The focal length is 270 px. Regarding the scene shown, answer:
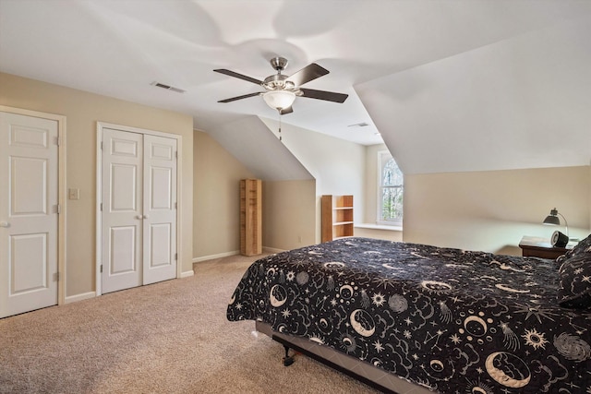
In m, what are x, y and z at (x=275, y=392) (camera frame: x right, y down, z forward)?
(-0.13, 1.25, 1.76)

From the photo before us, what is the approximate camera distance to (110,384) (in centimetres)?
184

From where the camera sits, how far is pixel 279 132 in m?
4.65

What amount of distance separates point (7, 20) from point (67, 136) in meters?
1.43

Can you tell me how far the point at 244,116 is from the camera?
14.5 feet

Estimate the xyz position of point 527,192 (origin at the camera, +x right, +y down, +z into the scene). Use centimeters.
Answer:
(292, -6, 345)

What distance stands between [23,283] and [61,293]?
36cm

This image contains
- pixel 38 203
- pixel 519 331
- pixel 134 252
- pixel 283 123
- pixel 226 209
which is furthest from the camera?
pixel 226 209

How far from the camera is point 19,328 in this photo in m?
2.61

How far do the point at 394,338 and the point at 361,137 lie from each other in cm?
473

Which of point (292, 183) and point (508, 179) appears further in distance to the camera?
point (292, 183)

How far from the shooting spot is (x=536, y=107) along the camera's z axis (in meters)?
2.71

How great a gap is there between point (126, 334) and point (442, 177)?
14.3 ft

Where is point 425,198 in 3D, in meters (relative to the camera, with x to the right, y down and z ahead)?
(2.03, 0.03, 4.30)

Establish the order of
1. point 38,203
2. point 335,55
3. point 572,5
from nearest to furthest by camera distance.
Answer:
point 572,5
point 335,55
point 38,203

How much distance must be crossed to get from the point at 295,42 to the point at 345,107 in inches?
68.7

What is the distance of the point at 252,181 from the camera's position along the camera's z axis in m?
5.70

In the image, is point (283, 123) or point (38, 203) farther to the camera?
point (283, 123)

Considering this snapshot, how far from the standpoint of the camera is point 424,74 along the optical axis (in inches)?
108

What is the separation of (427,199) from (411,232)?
1.88 ft

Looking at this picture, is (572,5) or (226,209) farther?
(226,209)

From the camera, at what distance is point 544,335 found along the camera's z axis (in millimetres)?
1134

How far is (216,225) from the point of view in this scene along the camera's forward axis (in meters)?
5.54
